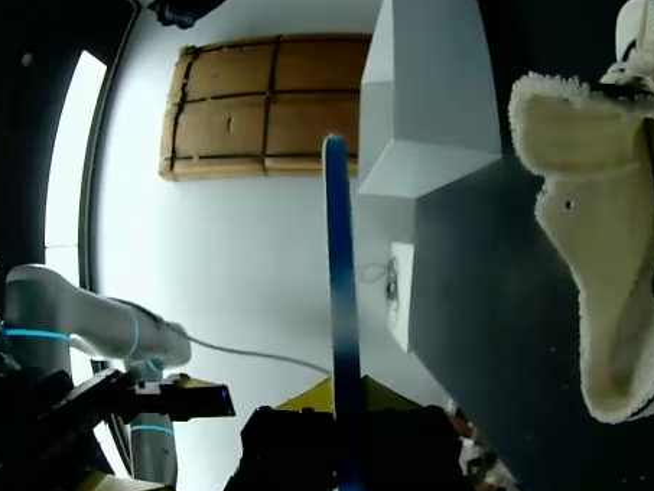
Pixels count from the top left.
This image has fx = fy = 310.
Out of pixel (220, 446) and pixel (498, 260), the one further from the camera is pixel (220, 446).
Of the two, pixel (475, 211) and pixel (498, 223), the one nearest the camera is pixel (498, 223).
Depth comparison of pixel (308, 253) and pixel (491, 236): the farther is pixel (308, 253).
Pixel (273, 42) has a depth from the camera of 140.1 cm.
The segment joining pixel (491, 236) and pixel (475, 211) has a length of 5.9 cm.
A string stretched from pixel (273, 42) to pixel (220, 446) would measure 243.8 cm.
